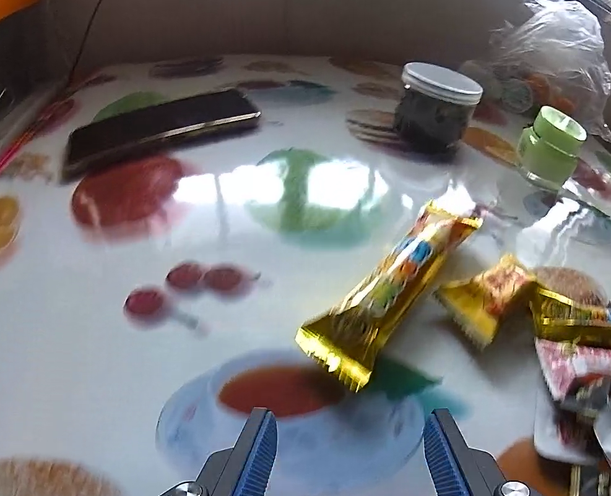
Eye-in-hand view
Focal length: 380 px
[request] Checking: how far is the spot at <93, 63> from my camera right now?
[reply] 0.427 m
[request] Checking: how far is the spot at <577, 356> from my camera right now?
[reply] 0.146 m
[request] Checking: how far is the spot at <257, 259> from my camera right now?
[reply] 0.198 m
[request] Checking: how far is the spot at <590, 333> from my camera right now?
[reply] 0.160 m
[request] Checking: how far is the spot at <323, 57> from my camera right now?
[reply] 0.469 m
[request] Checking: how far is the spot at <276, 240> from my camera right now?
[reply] 0.209 m
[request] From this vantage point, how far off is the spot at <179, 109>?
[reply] 0.302 m
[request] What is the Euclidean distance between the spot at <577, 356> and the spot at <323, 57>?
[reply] 0.460 m
